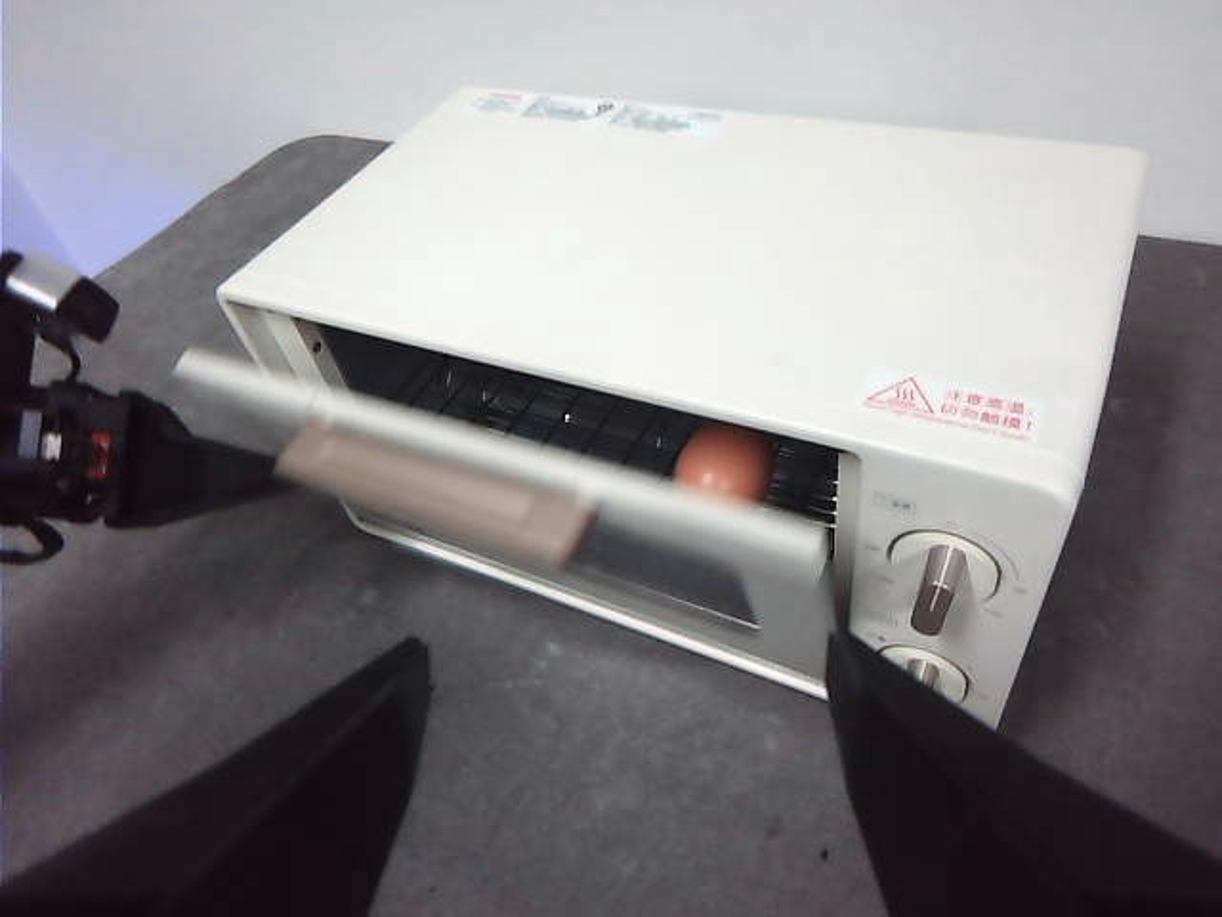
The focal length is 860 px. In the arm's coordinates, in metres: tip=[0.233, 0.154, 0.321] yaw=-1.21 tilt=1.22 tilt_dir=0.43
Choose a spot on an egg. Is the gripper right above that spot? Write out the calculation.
Egg: pixel (722, 459)
Going straight down, the gripper lands: below the image
Offset right in the image ≈ 0.014 m
Offset up in the image ≈ 0.218 m
Image right, in the arm's axes = (cos(yaw), sin(yaw)) = (cos(-1.21), sin(-1.21)) = (0.353, -0.936)
Image up, in the arm's axes = (-sin(yaw), cos(yaw)) = (0.936, 0.353)
Move = offset right × image right + offset up × image up = 0.014 × (0.353, -0.936) + 0.218 × (0.936, 0.353) = (0.209, 0.064) m
Goal = tip + move = (0.233, 0.154) + (0.209, 0.064) = (0.442, 0.218) m
Length of the move = √(0.209² + 0.064²) = 0.219 m
Lined up (within 0.02 m)? 0.219 ≥ 0.02, so no
